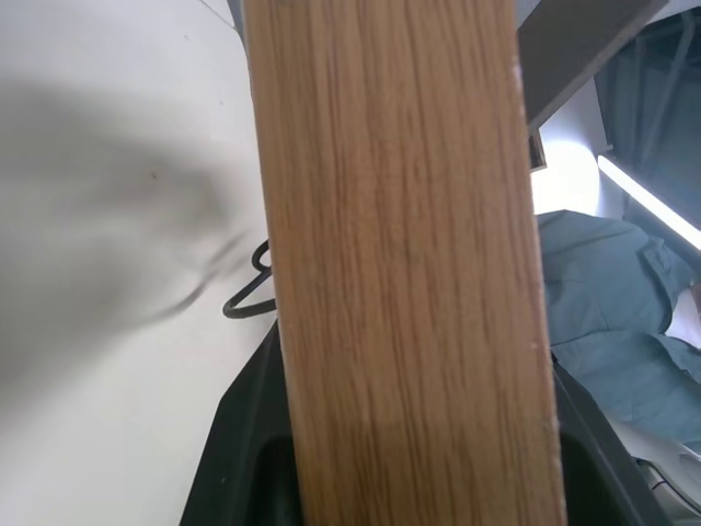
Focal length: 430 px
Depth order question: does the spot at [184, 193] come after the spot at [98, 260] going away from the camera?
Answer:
yes
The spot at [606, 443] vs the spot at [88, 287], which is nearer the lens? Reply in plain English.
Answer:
The spot at [606, 443].
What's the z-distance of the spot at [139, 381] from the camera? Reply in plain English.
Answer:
Around 22.3 cm.
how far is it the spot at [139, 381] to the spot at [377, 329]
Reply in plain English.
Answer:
20.6 cm
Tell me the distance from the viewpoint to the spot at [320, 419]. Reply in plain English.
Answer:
The camera is 5.9 cm from the spot at [320, 419].
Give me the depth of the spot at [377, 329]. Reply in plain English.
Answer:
I'd estimate 5.9 cm.
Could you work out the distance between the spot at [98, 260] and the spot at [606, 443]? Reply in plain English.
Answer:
The distance is about 23.0 cm.
